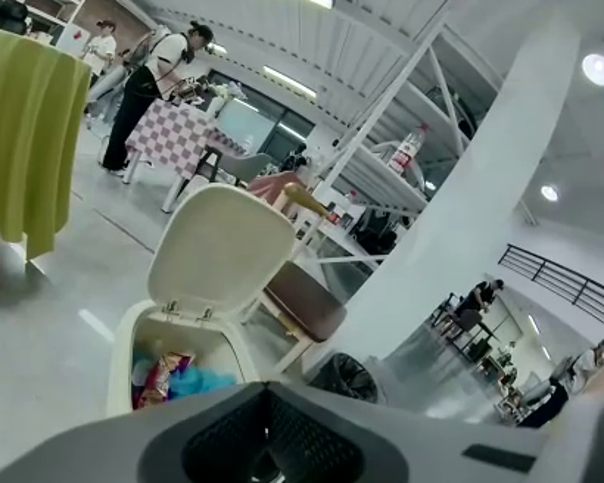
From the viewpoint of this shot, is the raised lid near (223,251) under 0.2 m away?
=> No.
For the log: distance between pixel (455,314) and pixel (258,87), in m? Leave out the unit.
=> 6.16
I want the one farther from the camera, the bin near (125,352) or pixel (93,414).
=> pixel (93,414)
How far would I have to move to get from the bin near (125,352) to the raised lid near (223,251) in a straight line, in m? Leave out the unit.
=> 0.20
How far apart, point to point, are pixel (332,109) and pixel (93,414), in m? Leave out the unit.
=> 5.41
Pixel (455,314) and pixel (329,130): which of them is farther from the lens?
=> pixel (329,130)
